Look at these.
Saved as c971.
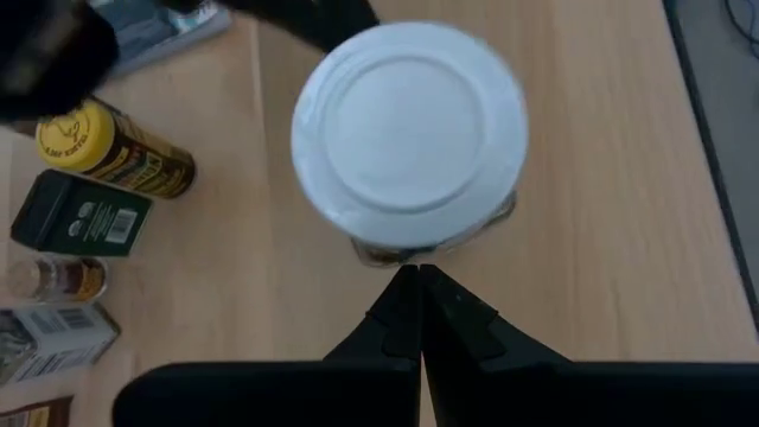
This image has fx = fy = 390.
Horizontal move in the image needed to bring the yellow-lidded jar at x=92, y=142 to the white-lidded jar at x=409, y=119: right.
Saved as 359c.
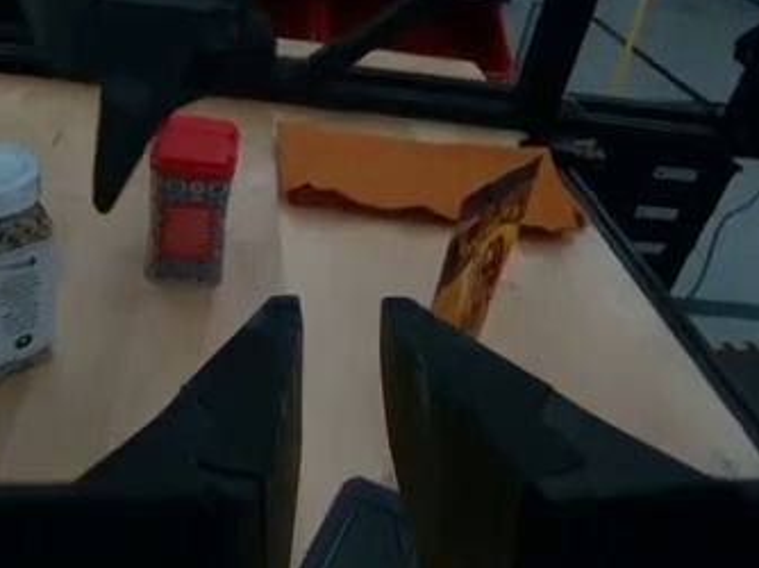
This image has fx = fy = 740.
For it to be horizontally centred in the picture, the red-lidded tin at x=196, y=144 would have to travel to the right.
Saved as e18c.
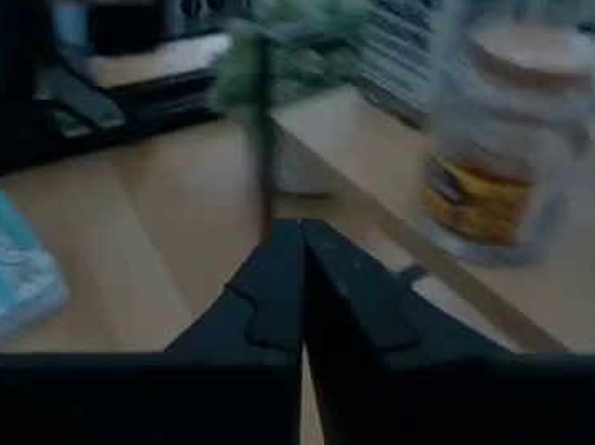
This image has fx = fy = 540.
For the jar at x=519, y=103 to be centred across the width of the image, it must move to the left.
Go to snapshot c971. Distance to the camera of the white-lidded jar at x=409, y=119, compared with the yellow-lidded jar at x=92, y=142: closer.
